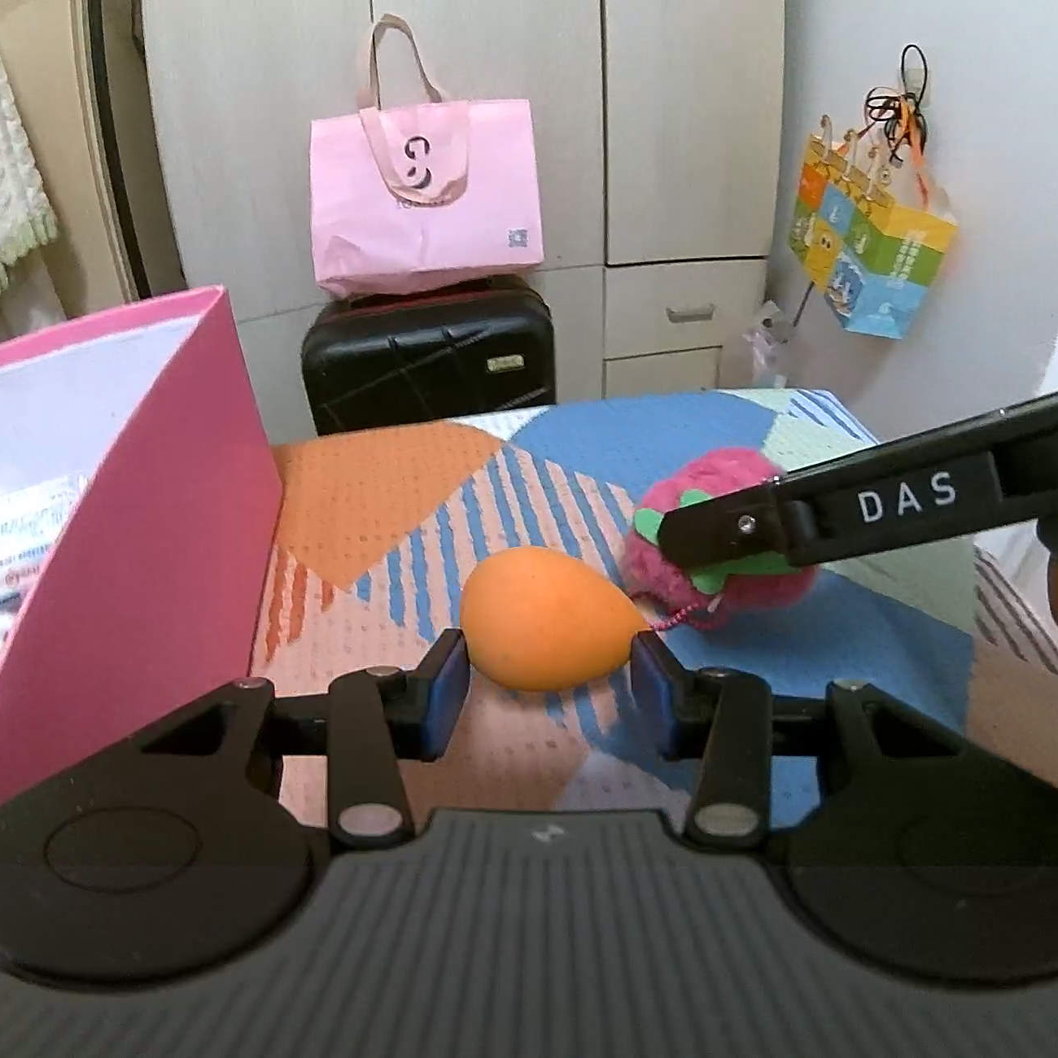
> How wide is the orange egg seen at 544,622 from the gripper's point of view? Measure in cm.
Around 4.6 cm, I'd say.
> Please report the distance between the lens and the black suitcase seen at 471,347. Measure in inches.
Around 30.8 in.
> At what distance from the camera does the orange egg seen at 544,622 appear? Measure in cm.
Looks like 15.1 cm.
